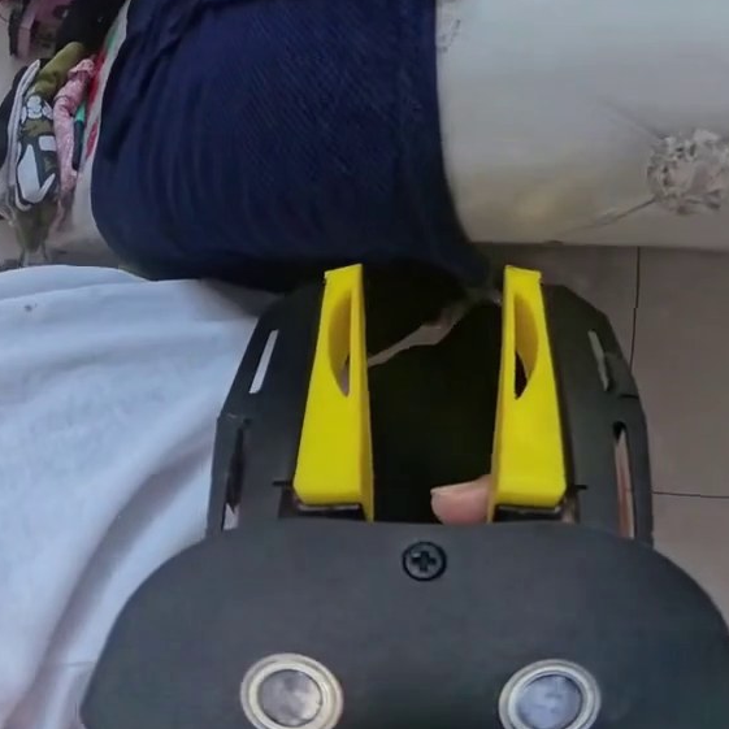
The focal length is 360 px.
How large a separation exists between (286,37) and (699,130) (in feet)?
0.721

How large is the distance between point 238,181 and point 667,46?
0.241m

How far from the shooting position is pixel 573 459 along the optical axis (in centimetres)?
6.4

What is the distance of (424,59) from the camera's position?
0.384 feet

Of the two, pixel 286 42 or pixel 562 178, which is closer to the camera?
pixel 562 178

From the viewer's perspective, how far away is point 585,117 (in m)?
0.093

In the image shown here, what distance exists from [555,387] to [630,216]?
0.332 feet

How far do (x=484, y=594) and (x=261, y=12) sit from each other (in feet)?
0.983

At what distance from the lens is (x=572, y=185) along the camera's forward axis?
0.384 ft

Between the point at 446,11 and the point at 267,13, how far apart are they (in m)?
0.140

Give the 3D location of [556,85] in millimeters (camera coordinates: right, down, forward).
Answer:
(68, -97, 93)

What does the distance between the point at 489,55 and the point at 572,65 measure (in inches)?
1.36

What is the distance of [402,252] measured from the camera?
0.201 metres

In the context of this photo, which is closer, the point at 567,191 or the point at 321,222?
the point at 567,191

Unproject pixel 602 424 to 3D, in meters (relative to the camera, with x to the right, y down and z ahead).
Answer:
(0.049, 0.015, 0.068)

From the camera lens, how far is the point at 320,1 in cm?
13.8

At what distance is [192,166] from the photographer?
0.232 m

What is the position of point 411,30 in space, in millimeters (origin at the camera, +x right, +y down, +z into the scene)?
(17, -144, 115)

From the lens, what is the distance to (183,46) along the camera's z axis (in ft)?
0.741

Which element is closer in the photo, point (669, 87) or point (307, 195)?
point (669, 87)

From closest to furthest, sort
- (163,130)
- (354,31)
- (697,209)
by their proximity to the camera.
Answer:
(697,209) → (354,31) → (163,130)

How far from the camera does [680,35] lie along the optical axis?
5.9cm

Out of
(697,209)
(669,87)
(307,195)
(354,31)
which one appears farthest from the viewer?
(307,195)
